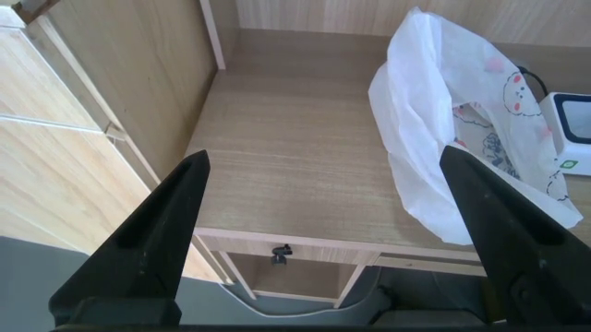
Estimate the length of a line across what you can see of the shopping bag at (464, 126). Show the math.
Actual size ≈ 22.6 cm
Opposite edges: (387, 150), (538, 104)
Apparent size = √((538 − 387)² + (150 − 104)²) = 158 px
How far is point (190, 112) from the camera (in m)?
0.539
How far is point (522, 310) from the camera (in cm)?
8.3
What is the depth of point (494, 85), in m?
0.484
